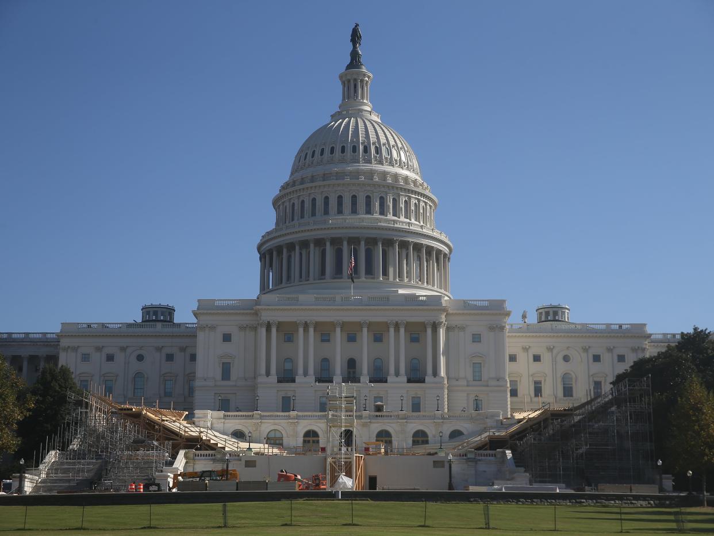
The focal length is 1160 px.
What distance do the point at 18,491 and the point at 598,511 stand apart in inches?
1481

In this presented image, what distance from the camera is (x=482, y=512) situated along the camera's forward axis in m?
58.1

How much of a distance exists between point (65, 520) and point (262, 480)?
25785 millimetres

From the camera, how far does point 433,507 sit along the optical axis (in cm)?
5959

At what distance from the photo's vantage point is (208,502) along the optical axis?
6150cm

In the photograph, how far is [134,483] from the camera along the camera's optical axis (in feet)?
250

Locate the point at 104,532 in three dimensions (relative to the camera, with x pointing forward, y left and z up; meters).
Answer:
(50.34, 10.92, -11.45)

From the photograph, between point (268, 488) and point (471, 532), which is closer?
point (471, 532)

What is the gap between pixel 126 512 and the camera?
5750cm

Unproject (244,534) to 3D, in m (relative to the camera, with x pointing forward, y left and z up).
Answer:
(48.62, 4.73, -11.15)

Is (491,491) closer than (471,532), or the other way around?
(471,532)

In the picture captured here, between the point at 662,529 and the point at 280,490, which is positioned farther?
the point at 280,490

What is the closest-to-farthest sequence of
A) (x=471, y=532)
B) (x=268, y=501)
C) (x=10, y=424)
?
(x=471, y=532), (x=268, y=501), (x=10, y=424)

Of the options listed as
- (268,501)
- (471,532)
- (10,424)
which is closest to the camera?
(471,532)

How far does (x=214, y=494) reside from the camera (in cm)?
6275

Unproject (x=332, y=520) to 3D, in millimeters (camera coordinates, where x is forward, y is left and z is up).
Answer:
(53969, 1135, -11737)

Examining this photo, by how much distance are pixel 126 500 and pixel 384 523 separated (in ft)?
52.8

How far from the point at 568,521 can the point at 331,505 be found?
482 inches

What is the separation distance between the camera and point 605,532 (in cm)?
5094

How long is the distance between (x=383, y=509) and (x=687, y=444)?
26.0 meters

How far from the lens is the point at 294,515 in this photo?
55.9 metres

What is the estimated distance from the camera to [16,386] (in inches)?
3142

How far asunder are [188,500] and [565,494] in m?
20.9
